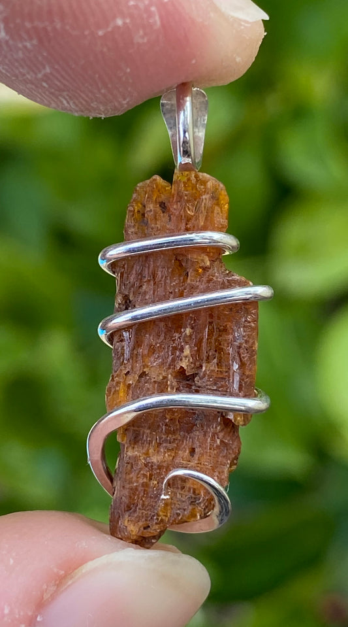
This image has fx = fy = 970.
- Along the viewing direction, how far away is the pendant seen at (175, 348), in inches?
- 3.2 inches.
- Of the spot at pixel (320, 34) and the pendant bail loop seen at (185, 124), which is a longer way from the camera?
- The spot at pixel (320, 34).
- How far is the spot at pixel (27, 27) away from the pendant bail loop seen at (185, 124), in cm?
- 1.5 centimetres.
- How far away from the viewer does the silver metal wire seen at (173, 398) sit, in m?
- 0.077 metres.
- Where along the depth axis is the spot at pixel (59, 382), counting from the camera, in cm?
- 11.9 centimetres.
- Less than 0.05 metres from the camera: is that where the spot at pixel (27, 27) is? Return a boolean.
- False
